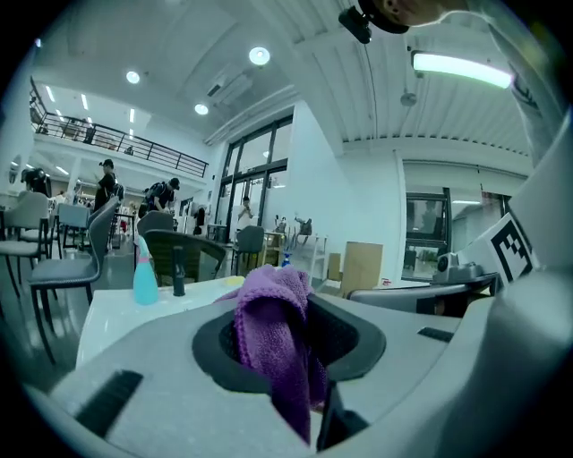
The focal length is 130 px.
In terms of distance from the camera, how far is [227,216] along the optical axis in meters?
4.52

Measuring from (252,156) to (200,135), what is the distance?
288.4 cm

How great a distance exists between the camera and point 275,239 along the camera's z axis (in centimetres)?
270.0

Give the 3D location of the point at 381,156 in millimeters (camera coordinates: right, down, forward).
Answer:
(1776, -1299, 2039)

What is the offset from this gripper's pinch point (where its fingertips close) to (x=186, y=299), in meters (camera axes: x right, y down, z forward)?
(-0.348, 0.196, 0.262)

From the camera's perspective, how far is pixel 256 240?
204.1 centimetres

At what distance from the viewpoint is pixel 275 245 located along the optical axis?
2675 millimetres

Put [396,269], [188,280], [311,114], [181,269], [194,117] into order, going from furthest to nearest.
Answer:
[194,117]
[311,114]
[396,269]
[188,280]
[181,269]

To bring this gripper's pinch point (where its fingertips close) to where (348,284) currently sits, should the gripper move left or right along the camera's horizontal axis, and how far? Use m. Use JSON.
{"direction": "right", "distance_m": 1.078}

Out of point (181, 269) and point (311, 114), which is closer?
point (181, 269)

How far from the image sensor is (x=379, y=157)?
206.7cm

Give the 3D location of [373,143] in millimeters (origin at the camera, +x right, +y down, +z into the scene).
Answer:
(1628, -1550, 2020)

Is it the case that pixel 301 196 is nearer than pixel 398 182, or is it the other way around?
pixel 398 182

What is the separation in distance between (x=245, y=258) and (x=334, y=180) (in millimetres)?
2310

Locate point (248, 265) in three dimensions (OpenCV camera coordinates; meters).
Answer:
(-0.688, 0.706, 2.390)

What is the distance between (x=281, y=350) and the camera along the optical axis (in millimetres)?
63

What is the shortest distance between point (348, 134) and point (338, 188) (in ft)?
3.40

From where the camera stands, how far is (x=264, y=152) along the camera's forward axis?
3.97 metres

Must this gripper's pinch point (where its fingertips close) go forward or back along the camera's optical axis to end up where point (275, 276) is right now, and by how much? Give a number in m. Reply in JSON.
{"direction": "back", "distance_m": 0.025}

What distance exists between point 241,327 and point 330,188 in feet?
9.05

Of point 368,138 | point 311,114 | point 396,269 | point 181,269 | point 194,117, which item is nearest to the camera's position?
point 181,269

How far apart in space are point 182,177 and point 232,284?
18.749 ft

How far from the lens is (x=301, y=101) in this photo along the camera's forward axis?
3142mm

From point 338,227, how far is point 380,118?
77.81 inches

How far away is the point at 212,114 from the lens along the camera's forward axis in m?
3.74

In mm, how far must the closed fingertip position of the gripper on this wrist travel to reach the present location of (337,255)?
2404

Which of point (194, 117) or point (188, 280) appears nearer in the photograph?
point (188, 280)
